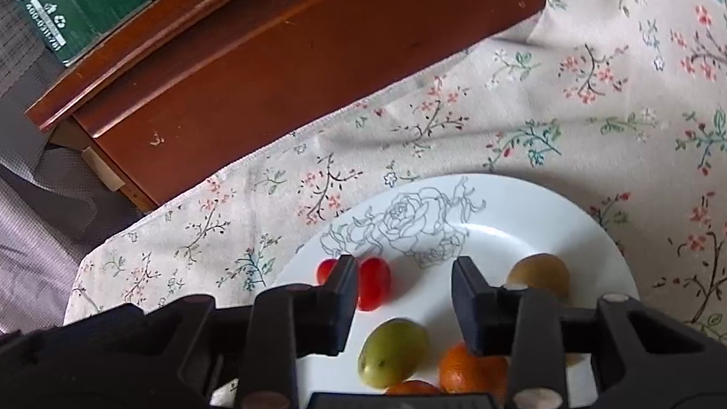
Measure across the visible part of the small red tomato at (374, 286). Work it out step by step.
True span ≈ 2.8 cm
Edges: (374, 309), (376, 257)
Span in the image = √((376 - 374)² + (309 - 257)²) = 52 px
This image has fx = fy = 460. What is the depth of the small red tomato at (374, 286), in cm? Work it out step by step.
Depth = focal length · true span / span in the image = 460 · 2.8 / 52 = 24.8 cm
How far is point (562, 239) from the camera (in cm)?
21.3
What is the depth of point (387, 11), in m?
0.322
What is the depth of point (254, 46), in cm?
32.3
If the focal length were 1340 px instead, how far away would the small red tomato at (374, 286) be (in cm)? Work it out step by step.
Depth = focal length · true span / span in the image = 1340 · 2.8 / 52 = 72.2 cm
